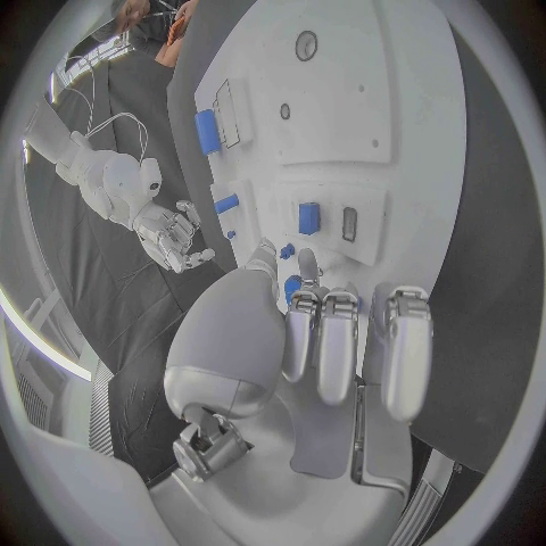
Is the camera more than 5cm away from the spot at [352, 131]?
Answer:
yes
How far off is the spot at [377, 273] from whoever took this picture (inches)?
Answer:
4.9in
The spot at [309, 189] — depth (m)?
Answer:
0.133m
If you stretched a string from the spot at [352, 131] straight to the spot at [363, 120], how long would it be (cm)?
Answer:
1.1cm
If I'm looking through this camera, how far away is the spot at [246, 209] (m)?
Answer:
0.224m
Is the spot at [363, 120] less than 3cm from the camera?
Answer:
no
